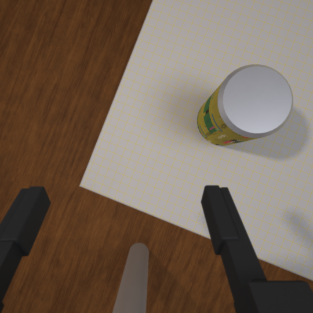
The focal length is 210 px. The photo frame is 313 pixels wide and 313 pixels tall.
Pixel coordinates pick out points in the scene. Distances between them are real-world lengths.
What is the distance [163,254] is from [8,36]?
49.81 inches

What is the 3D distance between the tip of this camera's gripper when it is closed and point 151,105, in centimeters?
23.1

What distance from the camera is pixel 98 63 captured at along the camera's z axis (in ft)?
3.26

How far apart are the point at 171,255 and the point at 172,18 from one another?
0.93 metres

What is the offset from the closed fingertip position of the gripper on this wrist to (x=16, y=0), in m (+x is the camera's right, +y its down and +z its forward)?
(-0.662, -0.777, 0.881)

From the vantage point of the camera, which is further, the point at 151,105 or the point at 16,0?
the point at 16,0

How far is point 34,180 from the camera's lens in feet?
3.20

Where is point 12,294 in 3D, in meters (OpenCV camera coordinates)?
(-0.673, 0.645, 0.959)

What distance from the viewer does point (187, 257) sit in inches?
38.45

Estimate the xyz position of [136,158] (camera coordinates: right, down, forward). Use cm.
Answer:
(-3.1, 0.3, 32.1)

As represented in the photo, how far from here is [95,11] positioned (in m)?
1.00

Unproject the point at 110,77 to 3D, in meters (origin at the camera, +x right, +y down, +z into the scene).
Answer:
(-0.216, -0.370, 0.993)

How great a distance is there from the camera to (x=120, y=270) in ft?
3.18

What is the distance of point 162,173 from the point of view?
32.1 cm

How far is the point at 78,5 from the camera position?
1.00 meters

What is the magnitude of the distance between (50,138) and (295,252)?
0.99 metres

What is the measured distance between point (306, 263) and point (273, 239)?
5.7 cm

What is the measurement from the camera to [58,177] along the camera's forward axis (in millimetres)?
977

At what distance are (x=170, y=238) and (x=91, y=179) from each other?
29.82 inches

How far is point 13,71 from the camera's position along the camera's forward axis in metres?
0.99

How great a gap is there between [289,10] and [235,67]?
0.382ft
